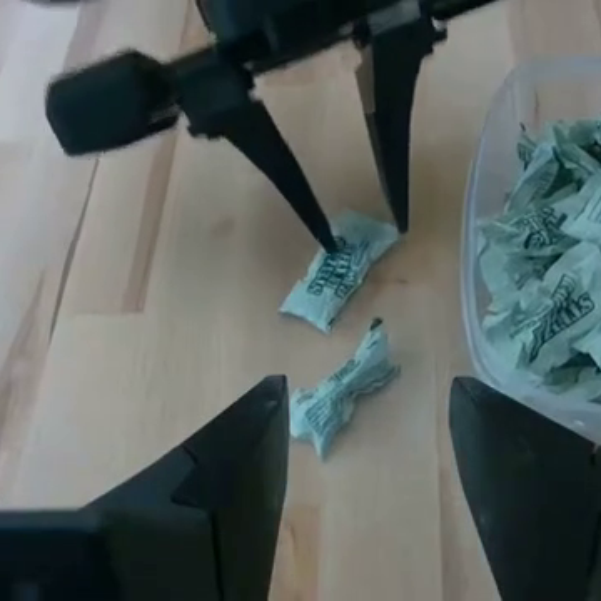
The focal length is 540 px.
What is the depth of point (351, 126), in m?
0.274
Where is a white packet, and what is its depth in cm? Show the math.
Location: (319, 297)
Opposite edges: (301, 318), (373, 219)
Size in pixels = √((373 − 301)² + (318 − 219)²) = 122 px
Actual size ≈ 5.6 cm
Distance = focal length × actual size ÷ size in pixels = 540 × 5.6 ÷ 122 = 24.8 cm
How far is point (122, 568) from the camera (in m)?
0.037
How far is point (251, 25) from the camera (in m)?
0.188
